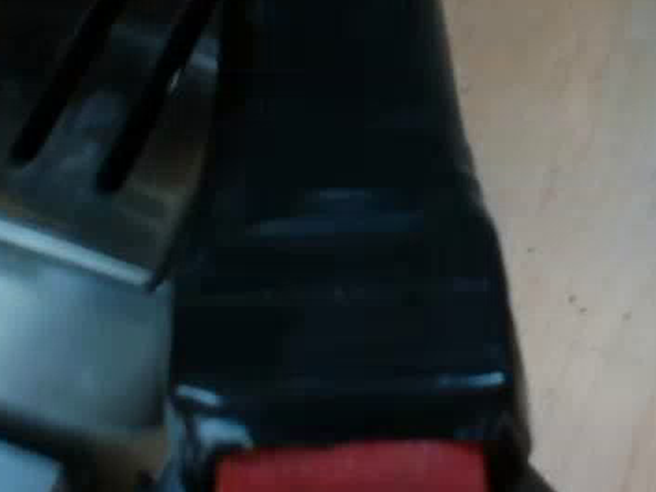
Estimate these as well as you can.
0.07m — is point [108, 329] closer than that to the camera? no
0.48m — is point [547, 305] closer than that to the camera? yes
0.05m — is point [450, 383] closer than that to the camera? no
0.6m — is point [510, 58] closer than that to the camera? yes
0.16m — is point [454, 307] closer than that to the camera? yes
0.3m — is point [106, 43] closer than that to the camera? yes
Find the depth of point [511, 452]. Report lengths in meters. 0.090m
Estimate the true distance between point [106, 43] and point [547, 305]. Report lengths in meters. 0.110m
